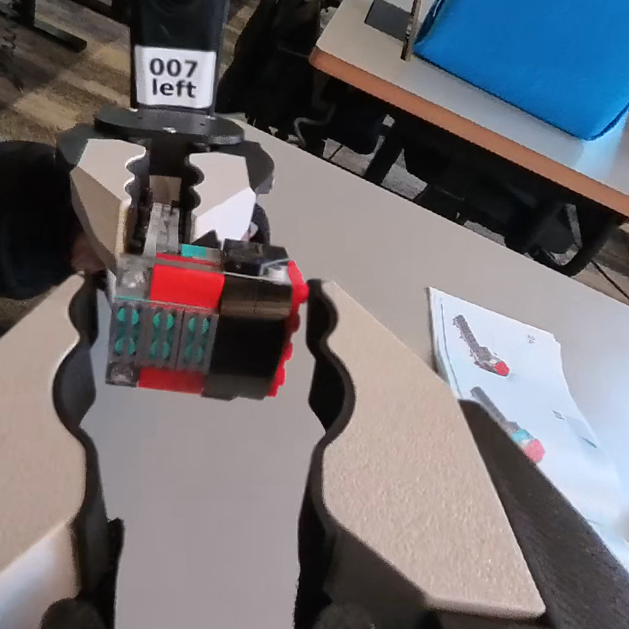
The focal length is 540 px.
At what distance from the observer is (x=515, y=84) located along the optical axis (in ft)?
3.80

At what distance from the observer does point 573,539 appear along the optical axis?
0.08 meters

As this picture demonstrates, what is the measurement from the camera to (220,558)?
27.8cm

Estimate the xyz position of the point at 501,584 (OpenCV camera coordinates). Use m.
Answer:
(0.021, 0.033, 0.070)

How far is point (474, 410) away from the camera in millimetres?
98

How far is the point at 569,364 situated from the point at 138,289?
503 millimetres

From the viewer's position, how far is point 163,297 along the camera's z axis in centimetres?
12.1

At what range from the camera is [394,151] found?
4.364 ft

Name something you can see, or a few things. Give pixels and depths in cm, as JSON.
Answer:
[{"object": "instruction booklet", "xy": [497, 366], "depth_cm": 49.3}, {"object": "white table", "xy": [366, 242], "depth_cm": 54.3}, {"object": "lego model", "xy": [195, 328], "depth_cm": 12.4}]

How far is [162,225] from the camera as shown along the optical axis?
162 millimetres

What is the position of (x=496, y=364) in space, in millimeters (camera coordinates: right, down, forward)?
(145, 44, 494)

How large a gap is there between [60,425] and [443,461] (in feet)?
0.20

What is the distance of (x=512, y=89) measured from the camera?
1.17m
